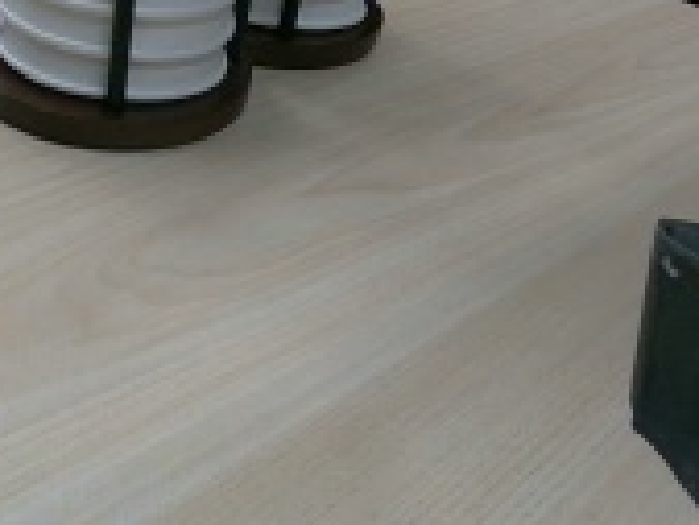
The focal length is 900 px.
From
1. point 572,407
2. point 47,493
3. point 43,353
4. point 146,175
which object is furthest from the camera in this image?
point 146,175

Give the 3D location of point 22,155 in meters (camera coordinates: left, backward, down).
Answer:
(0.106, -0.278, -0.035)

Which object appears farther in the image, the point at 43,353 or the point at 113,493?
the point at 43,353

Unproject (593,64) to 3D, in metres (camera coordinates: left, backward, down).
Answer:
(-0.115, -0.443, -0.095)

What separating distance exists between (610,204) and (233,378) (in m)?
0.173

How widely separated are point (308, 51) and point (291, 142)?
6.2 centimetres

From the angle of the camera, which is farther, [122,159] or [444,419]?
[122,159]

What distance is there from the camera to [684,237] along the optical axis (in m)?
0.097

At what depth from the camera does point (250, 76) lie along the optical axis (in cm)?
32.9

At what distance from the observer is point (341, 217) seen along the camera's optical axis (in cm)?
29.1

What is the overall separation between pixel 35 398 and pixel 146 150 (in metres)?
0.117

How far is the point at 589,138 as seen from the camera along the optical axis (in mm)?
376

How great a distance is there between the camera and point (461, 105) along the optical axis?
378mm

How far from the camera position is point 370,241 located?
285 millimetres

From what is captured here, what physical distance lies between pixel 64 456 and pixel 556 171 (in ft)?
0.732

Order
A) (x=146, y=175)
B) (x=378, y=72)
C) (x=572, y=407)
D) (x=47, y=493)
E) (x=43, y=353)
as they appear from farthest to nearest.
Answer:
1. (x=378, y=72)
2. (x=146, y=175)
3. (x=572, y=407)
4. (x=43, y=353)
5. (x=47, y=493)

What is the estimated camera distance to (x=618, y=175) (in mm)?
357

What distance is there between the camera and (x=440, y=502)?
209 mm

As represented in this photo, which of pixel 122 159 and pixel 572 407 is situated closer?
pixel 572 407

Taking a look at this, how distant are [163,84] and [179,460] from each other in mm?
142

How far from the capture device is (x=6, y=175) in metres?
0.268

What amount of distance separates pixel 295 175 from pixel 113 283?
0.289ft

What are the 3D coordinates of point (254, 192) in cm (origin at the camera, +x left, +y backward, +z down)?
(3.2, -29.1, -2.3)
